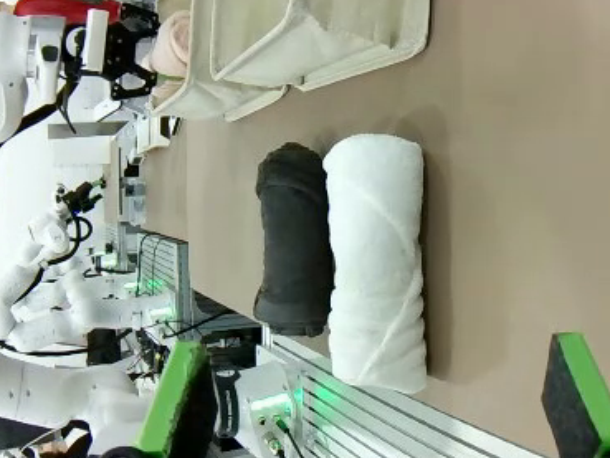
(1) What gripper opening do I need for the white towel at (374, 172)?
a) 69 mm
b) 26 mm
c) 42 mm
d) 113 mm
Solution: a)
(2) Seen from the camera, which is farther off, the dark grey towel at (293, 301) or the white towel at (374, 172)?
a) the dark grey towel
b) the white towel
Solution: a)
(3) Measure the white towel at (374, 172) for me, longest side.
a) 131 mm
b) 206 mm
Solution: b)
